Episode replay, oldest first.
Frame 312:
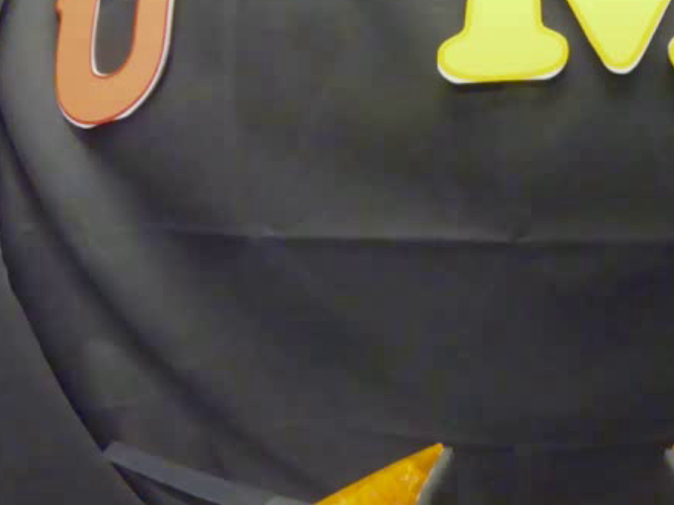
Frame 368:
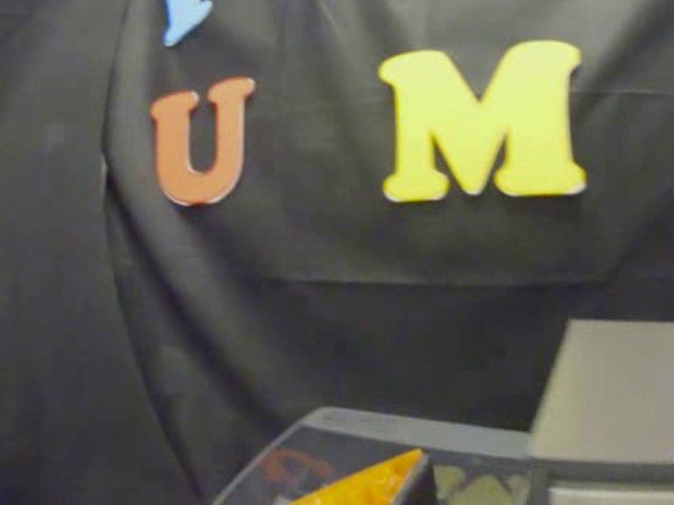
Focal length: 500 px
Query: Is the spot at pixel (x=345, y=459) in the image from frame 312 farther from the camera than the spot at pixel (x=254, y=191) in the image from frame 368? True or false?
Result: False.
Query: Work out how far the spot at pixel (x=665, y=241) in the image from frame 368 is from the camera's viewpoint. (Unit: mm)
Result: Around 404 millimeters.
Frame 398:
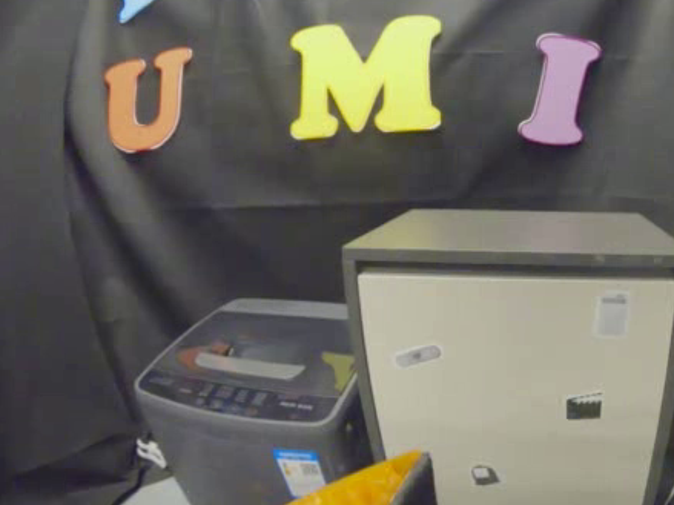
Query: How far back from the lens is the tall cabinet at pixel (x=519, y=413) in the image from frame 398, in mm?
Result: Around 231 millimeters.
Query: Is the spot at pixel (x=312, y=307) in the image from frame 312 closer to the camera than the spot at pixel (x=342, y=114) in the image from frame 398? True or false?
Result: True.
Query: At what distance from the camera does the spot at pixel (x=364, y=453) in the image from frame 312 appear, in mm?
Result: Around 502 millimeters.
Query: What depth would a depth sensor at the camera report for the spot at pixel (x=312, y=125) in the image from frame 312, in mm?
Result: Around 423 millimeters.
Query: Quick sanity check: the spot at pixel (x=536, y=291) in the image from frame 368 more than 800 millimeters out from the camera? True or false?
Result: False.
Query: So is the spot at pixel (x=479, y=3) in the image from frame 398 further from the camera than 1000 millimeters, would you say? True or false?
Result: False.
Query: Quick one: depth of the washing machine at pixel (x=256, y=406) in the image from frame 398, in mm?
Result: Around 336 millimeters.
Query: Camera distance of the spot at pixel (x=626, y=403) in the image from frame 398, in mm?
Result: Around 210 millimeters.
